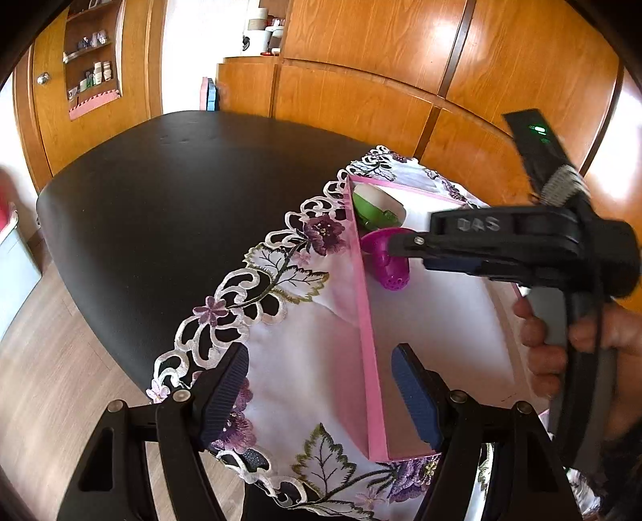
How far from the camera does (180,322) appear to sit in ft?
0.545

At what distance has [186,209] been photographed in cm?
25.1

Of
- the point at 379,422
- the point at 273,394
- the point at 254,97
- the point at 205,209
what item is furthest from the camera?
the point at 254,97

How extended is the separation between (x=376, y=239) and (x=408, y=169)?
0.955 feet

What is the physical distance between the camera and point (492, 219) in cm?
9.0

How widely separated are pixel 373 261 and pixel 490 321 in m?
0.145

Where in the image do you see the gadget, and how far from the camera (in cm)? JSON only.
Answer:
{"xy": [373, 204], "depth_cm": 22.2}

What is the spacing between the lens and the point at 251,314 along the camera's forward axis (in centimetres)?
18.2

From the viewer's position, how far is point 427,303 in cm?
21.2

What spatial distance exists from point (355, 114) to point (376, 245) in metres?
0.435

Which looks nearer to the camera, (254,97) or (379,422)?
(379,422)

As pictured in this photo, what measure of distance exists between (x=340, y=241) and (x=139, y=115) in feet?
5.915

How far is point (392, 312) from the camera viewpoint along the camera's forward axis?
0.652ft

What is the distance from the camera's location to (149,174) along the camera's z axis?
11.59 inches

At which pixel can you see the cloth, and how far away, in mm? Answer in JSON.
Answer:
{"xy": [289, 361], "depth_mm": 163}

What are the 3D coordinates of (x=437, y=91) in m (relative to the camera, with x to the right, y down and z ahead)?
(0.243, -0.388, 0.351)

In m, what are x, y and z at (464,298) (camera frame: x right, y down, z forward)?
(0.150, 0.019, 0.225)

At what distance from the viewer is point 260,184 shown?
0.302m

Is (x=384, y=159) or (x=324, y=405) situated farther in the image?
(x=384, y=159)

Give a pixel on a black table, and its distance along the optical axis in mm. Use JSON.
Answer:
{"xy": [168, 209], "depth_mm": 249}
